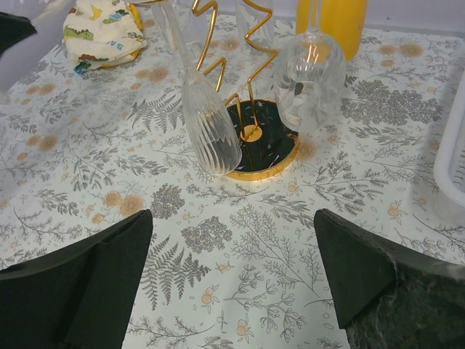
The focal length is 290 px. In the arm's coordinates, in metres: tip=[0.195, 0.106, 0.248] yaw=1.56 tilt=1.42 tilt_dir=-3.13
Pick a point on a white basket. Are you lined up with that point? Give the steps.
White basket: at (449, 163)
Spot straight below the gripper: (270, 291)
Gap right in the picture ≈ 0.198 m
Gap up in the picture ≈ 0.100 m
Picture right, in the arm's axes = (cos(yaw), sin(yaw)) = (cos(1.56), sin(1.56)) = (0.011, 1.000)
Picture up, in the arm's axes = (-sin(yaw), cos(yaw)) = (-1.000, 0.011)
Move = gap right × picture right + gap up × picture up = 0.198 × (0.011, 1.000) + 0.100 × (-1.000, 0.011) = (-0.098, 0.199) m
Goal = tip + move = (0.195, 0.106) + (-0.098, 0.199) = (0.097, 0.305) m
Distance to move = √((-0.098)² + 0.199²) = 0.222 m
Lined up (within 0.02 m)? 0.222 ≥ 0.02, so no
